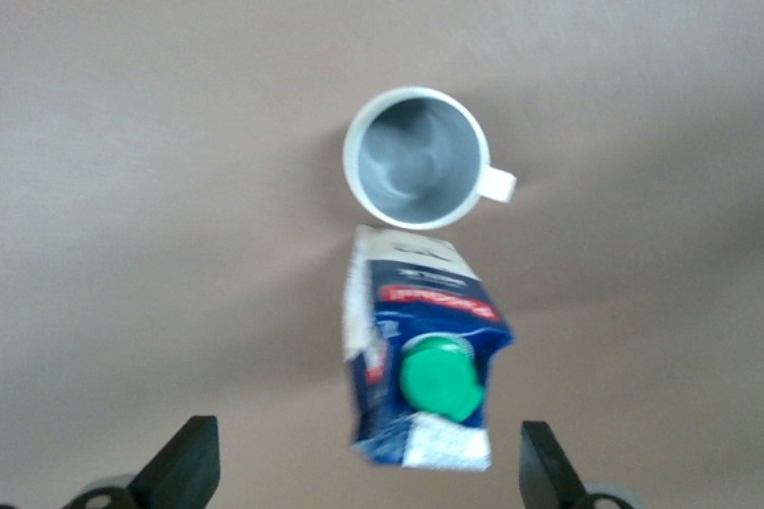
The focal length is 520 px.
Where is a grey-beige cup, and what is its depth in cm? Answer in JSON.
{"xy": [415, 159], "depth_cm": 39.4}
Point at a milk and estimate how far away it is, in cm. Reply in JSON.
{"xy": [427, 341], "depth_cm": 23.0}
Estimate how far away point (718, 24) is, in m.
0.39
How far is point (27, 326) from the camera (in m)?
0.41
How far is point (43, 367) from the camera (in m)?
0.41
